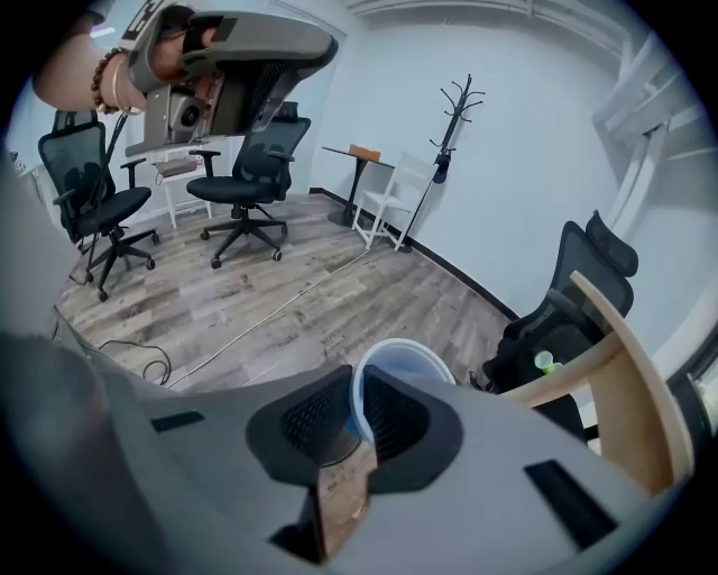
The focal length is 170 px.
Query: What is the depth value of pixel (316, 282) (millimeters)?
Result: 1027 mm
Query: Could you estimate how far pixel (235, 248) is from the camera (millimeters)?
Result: 1026 mm
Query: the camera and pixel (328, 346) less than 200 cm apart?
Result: yes
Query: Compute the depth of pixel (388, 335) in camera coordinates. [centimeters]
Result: 89.1 cm
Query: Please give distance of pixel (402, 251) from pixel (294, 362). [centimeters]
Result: 143.3 cm
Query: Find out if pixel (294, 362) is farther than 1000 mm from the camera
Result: no
